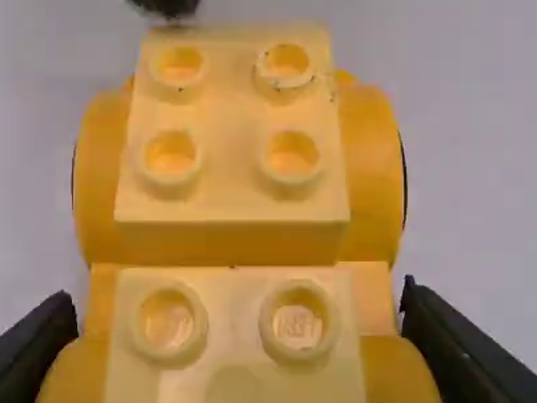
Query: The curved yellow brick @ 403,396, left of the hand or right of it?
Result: right
